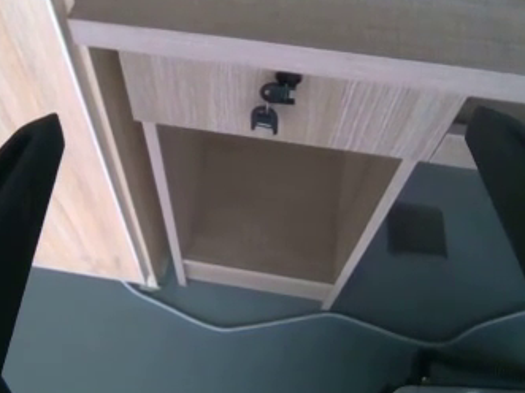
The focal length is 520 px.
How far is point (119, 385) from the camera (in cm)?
84.4
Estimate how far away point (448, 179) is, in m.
1.047
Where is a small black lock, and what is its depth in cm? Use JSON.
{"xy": [265, 116], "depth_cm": 42.2}
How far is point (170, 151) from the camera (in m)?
0.611
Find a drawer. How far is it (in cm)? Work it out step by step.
Pixel: (349, 116)
Endpoints: (128, 84), (447, 129)
Size in the image = √((447 - 128)² + (129 - 84)²) = 322 px
Real size ≈ 26.8 cm
Depth = focal length · real size / size in the image = 520 · 26.8 / 322 = 43.3 cm
